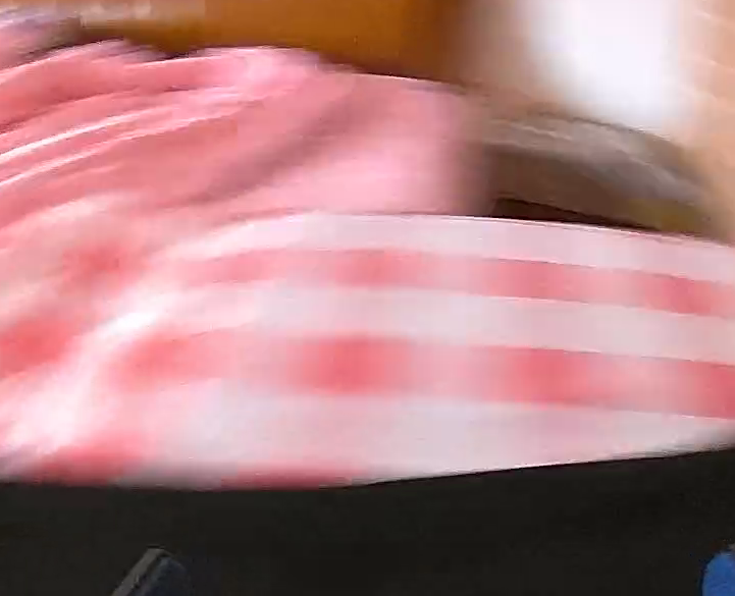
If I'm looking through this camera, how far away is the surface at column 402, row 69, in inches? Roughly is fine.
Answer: 61 inches
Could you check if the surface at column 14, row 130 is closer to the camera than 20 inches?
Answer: Nope
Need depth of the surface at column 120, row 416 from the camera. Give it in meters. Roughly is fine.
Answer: 0.33 meters
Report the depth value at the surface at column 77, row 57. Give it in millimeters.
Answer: 1286 millimeters
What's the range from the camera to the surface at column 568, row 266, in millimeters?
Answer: 451 millimeters
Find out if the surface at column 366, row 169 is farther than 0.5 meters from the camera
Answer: Yep
